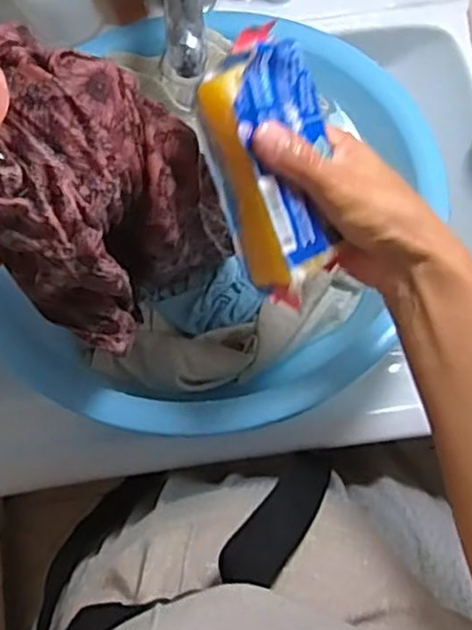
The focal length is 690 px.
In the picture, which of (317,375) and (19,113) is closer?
(19,113)

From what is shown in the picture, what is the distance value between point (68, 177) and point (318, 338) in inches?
12.80

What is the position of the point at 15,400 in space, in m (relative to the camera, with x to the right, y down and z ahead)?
(-0.189, 0.071, 0.613)

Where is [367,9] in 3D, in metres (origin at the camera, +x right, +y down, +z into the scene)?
(0.125, -0.289, 0.621)

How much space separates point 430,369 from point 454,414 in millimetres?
25

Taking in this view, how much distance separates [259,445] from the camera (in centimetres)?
58.1

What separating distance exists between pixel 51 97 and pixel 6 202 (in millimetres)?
51

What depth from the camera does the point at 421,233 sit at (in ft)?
1.194

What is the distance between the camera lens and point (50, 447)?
0.605 metres

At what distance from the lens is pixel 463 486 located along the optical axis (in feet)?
1.198

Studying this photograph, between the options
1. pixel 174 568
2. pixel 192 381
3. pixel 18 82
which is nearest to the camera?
pixel 18 82

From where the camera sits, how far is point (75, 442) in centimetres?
60.4

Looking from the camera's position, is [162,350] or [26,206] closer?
[26,206]

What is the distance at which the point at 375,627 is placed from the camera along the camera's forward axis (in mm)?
422

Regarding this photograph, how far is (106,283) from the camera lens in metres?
0.340

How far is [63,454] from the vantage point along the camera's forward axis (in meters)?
0.603

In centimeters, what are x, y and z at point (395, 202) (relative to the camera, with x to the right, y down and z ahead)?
(8.4, -6.0, 36.2)

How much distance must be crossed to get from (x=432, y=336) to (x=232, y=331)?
0.224 metres

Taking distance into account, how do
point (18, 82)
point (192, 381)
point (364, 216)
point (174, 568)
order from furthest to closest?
point (192, 381), point (174, 568), point (364, 216), point (18, 82)

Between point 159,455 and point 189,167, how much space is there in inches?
11.18

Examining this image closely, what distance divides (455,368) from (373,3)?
0.407 metres

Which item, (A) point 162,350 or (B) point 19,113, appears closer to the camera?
(B) point 19,113

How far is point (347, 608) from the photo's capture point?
1.383ft
